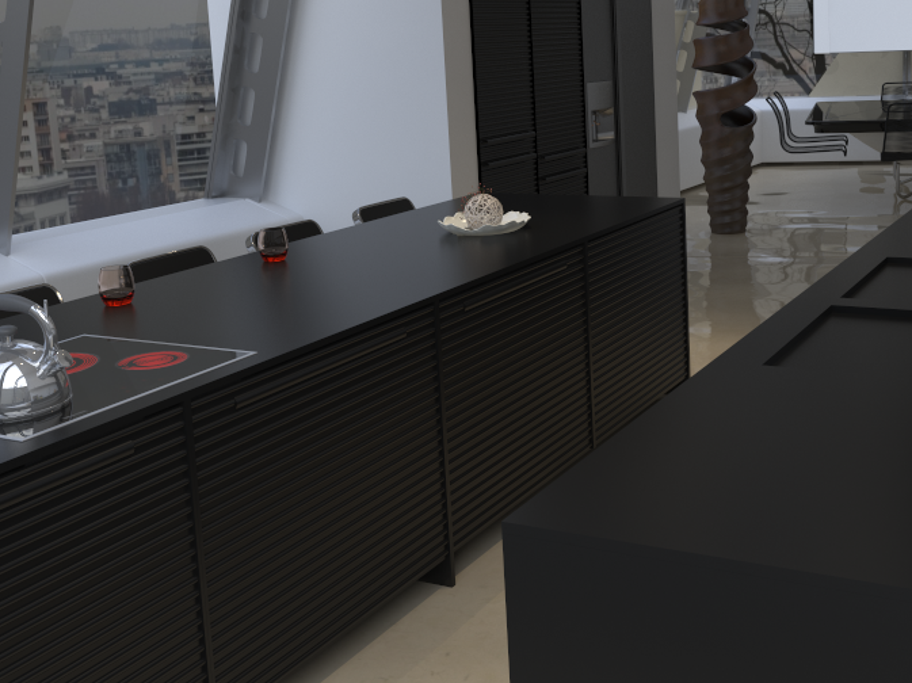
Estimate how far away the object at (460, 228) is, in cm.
439.8
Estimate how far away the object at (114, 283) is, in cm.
337.4
